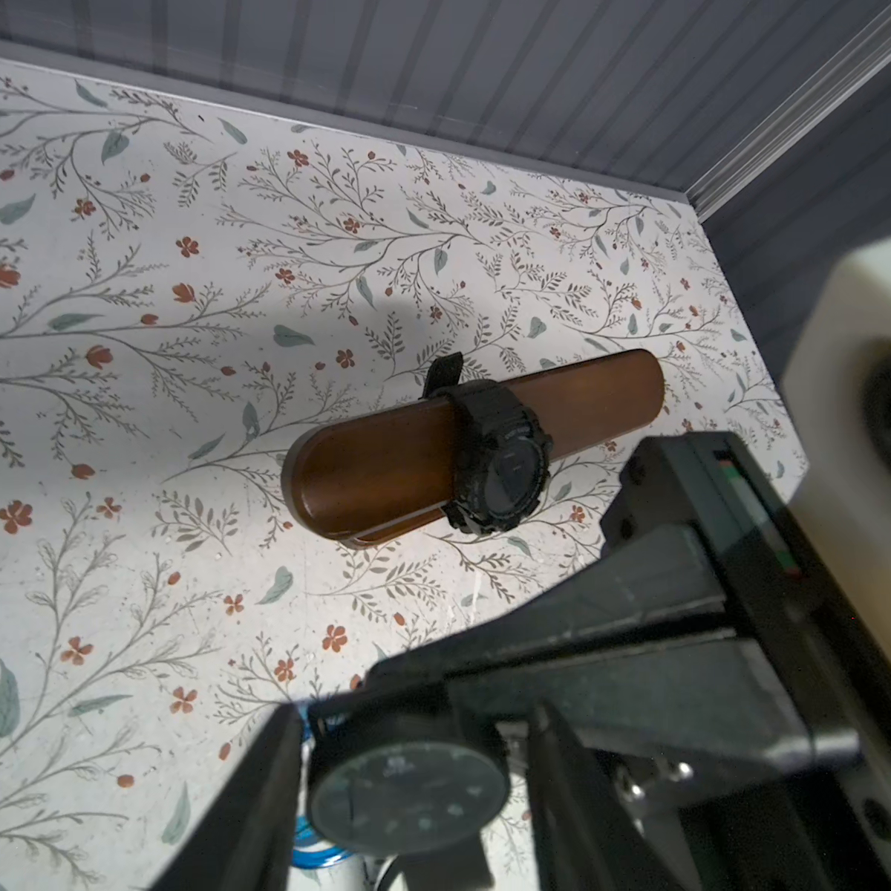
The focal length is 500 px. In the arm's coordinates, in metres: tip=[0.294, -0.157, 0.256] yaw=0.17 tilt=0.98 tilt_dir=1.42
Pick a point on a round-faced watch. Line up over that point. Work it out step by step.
Round-faced watch: pixel (406, 795)
Spot straight below the gripper: (405, 727)
Gap right in the picture ≈ -0.001 m
Gap up in the picture ≈ -0.010 m
Picture right, in the arm's axes = (cos(yaw), sin(yaw)) = (cos(0.17), sin(0.17)) = (0.986, 0.169)
Picture up, in the arm's axes = (-sin(yaw), cos(yaw)) = (-0.169, 0.986)
Move = gap right × picture right + gap up × picture up = -0.001 × (0.986, 0.169) + (-0.010) × (-0.169, 0.986) = (0.001, -0.010) m
Target = tip + move = (0.294, -0.157) + (0.001, -0.010) = (0.295, -0.167) m
Distance to move = √(0.001² + (-0.010)²) = 0.010 m
Lined up before the move (within 0.02 m)? 0.010 < 0.02, so yes
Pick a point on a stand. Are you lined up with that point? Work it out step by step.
Stand: pixel (389, 471)
Spot straight below the gripper: (405, 727)
Gap right in the picture ≈ 0.030 m (as if seen from straight overhead; perspective puts the point's pixel left of the landing spot)
Gap up in the picture ≈ 0.084 m
Picture right, in the arm's axes = (cos(yaw), sin(yaw)) = (cos(0.17), sin(0.17)) = (0.986, 0.169)
Picture up, in the arm's axes = (-sin(yaw), cos(yaw)) = (-0.169, 0.986)
Move = gap right × picture right + gap up × picture up = 0.030 × (0.986, 0.169) + 0.084 × (-0.169, 0.986) = (0.015, 0.088) m
Target = tip + move = (0.294, -0.157) + (0.015, 0.088) = (0.309, -0.069) m
Distance to move = √(0.015² + 0.088²) = 0.089 m
Lined up (within 0.02 m)? 0.089 ≥ 0.02, so no
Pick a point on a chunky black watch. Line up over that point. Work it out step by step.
Chunky black watch: pixel (503, 471)
Spot straight below the gripper: (405, 727)
Gap right in the picture ≈ 0.080 m
Gap up in the picture ≈ 0.090 m
Picture right, in the arm's axes = (cos(yaw), sin(yaw)) = (cos(0.17), sin(0.17)) = (0.986, 0.169)
Picture up, in the arm's axes = (-sin(yaw), cos(yaw)) = (-0.169, 0.986)
Move = gap right × picture right + gap up × picture up = 0.080 × (0.986, 0.169) + 0.090 × (-0.169, 0.986) = (0.064, 0.102) m
Target = tip + move = (0.294, -0.157) + (0.064, 0.102) = (0.358, -0.055) m
Distance to move = √(0.064² + 0.102²) = 0.120 m
Lined up before the move (within 0.02 m)? 0.120 ≥ 0.02, so no
